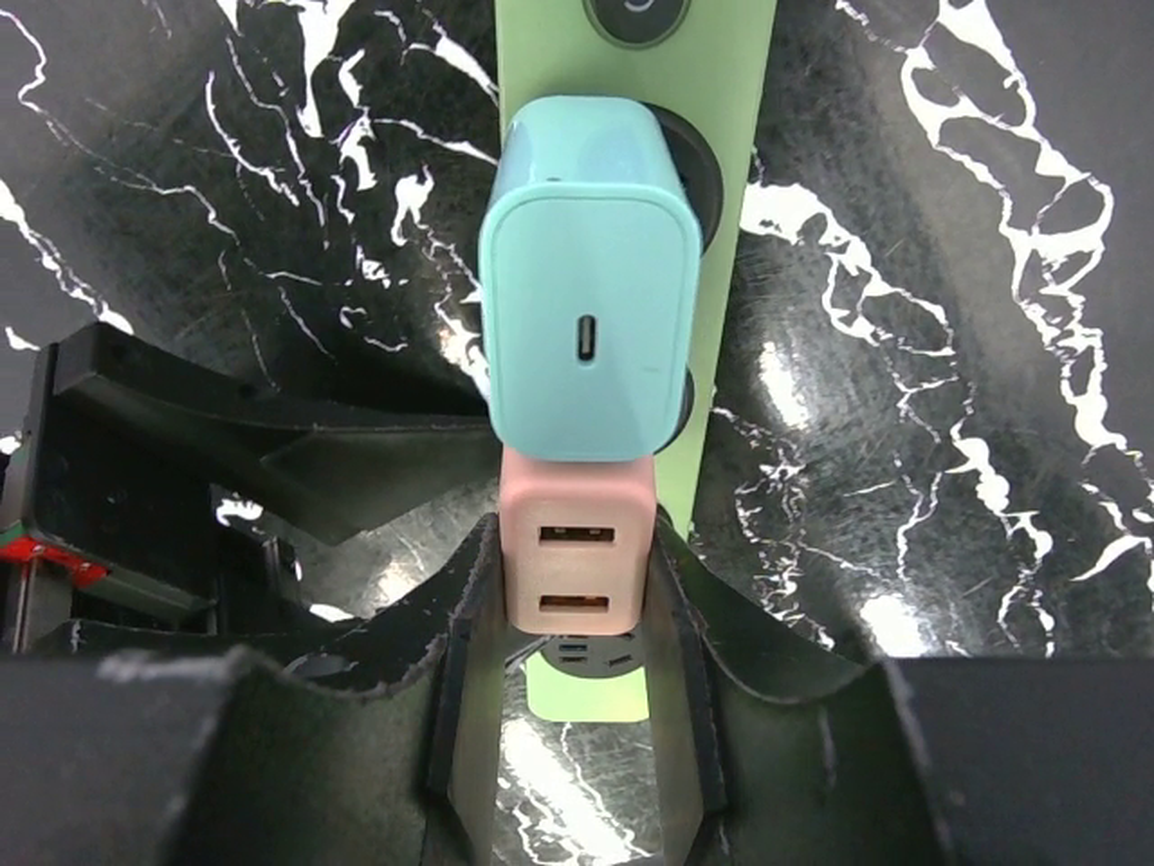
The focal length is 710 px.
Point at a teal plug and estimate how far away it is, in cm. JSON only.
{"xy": [590, 233], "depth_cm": 9.2}
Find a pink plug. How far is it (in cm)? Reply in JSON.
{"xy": [574, 518], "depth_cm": 11.7}
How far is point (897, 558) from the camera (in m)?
0.237
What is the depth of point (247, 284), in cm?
22.3
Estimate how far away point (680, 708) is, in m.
0.082
